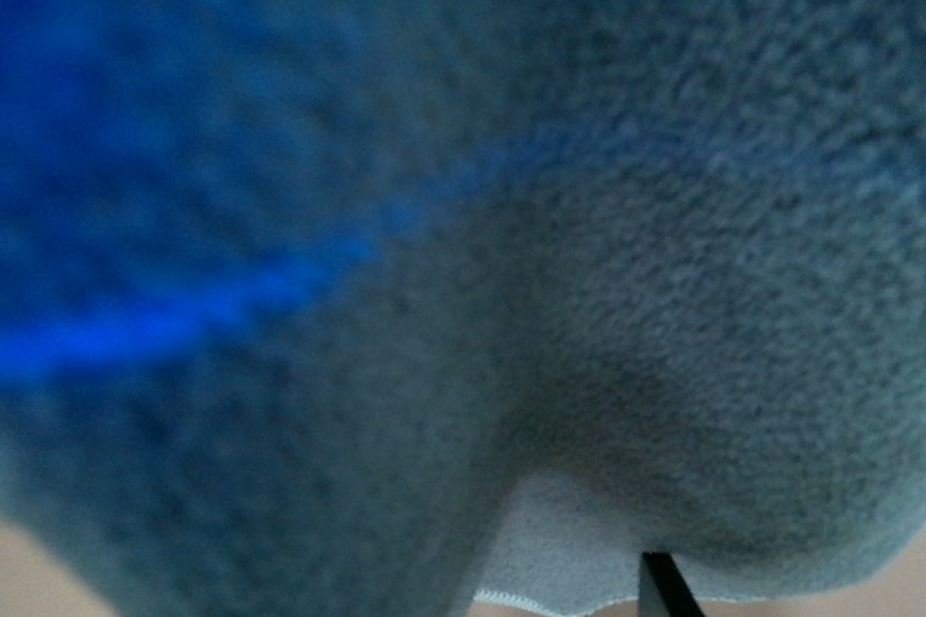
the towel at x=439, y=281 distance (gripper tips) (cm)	10.1
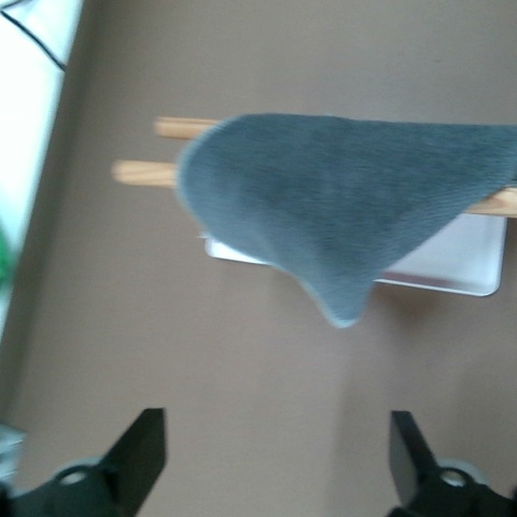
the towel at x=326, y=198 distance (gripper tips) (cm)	10.1
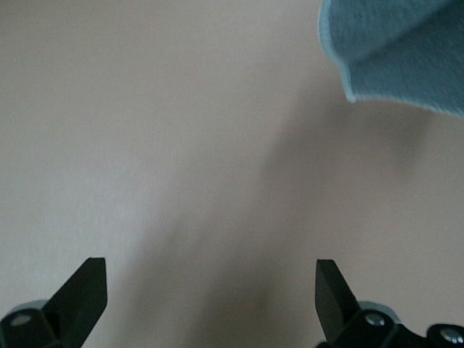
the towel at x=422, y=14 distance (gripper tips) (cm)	14.6
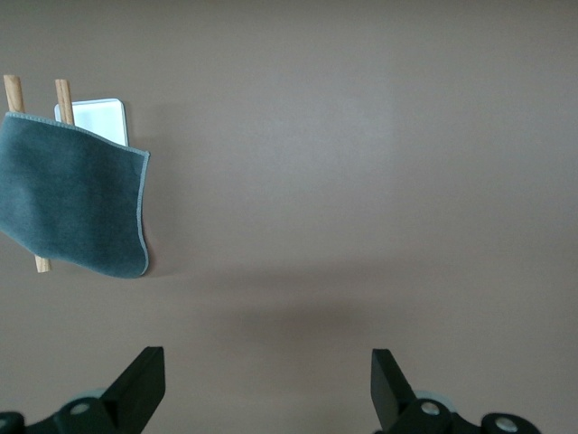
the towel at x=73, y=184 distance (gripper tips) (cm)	41.3
